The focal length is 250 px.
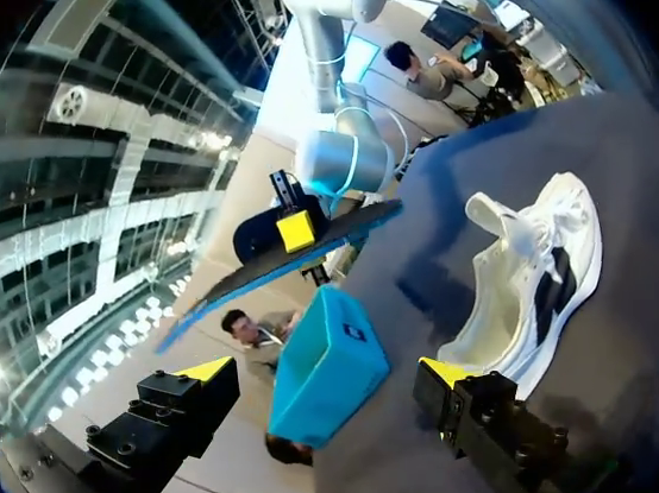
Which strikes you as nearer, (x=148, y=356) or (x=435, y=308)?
(x=435, y=308)

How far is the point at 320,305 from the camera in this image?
795 millimetres

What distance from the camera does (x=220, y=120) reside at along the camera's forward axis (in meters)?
5.07

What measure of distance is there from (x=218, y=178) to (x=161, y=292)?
3254mm

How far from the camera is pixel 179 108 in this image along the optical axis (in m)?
3.80

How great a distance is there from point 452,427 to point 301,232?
15.7cm

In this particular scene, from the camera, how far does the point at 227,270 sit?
271.3 centimetres

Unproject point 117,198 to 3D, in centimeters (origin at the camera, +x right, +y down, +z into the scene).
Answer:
(-394.2, -99.7, 339.6)

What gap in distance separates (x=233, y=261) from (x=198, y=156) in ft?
12.83

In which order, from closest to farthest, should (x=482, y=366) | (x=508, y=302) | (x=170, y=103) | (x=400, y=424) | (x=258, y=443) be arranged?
(x=482, y=366)
(x=508, y=302)
(x=400, y=424)
(x=258, y=443)
(x=170, y=103)

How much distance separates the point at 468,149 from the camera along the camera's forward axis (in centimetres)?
58.3

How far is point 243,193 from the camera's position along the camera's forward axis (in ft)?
7.89

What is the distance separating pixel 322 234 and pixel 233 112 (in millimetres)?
6379

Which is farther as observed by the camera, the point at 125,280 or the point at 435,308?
the point at 125,280

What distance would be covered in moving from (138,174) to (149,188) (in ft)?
1.86

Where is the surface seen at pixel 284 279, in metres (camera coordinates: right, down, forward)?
(-0.482, 0.356, 2.671)

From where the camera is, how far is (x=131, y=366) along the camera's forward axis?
52.14 inches

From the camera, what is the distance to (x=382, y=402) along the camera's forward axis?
0.41 m

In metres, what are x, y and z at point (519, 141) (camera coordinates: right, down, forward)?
(0.386, -0.225, 0.374)

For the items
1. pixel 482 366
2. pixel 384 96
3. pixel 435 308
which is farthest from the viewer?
pixel 384 96

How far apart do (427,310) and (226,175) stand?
6.34 metres

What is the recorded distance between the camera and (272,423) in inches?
19.26

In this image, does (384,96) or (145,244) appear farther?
(145,244)
